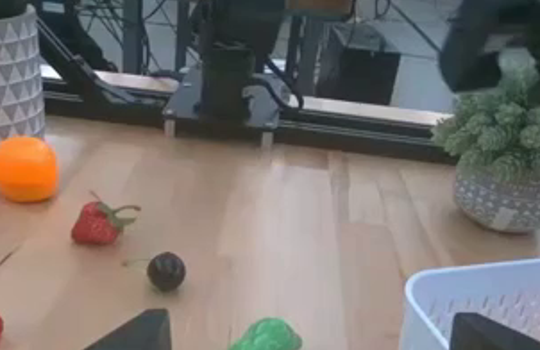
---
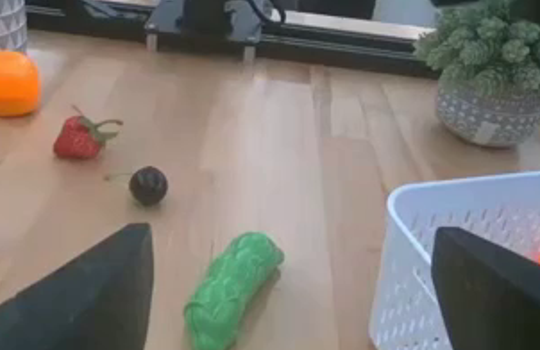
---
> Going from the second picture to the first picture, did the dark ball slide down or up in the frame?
Down
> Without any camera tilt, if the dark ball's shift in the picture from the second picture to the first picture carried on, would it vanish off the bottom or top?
Bottom
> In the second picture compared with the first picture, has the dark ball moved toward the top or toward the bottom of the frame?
Toward the top
